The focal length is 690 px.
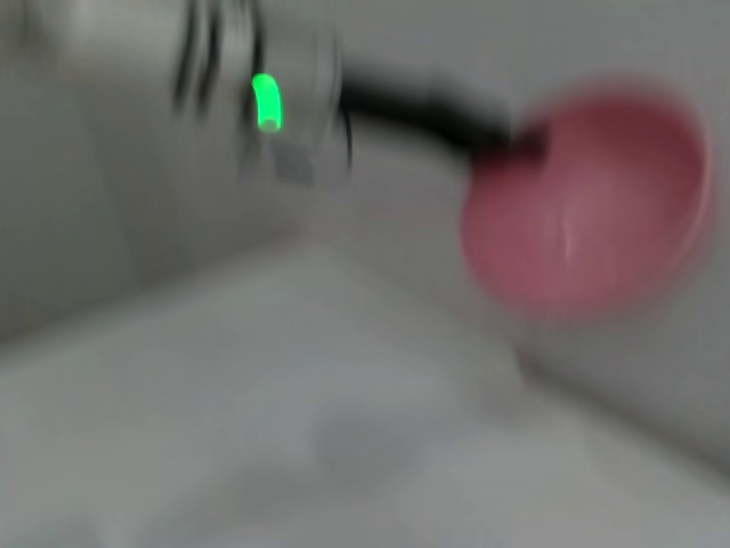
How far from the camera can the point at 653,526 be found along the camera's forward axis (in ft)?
1.572

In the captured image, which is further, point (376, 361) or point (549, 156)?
point (376, 361)

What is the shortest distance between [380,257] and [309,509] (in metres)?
0.347

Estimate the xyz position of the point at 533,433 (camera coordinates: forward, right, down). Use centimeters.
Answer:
(57.5, 13.3, 13.1)

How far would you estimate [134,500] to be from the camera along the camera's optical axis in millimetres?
558

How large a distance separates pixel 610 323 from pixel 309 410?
0.273 metres

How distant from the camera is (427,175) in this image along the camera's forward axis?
2.212 feet

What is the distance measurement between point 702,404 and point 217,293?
1.866 feet

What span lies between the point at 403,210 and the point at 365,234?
91 millimetres

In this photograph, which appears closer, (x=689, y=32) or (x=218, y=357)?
(x=689, y=32)

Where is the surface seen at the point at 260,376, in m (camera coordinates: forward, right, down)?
(0.690, -0.112, 0.100)

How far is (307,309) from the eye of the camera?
79.8 cm

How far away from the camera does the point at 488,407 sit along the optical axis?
0.611 meters

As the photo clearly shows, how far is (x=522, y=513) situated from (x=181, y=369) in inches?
15.07

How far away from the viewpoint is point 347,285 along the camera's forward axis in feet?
2.770

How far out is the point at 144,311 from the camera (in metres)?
0.851

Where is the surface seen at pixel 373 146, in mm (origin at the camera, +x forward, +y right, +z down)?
(726, 1, -136)

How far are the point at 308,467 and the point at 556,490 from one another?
0.195 metres

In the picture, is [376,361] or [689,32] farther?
[376,361]

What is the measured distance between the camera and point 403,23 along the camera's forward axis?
61.4 centimetres

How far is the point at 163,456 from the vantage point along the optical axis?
60.0 centimetres
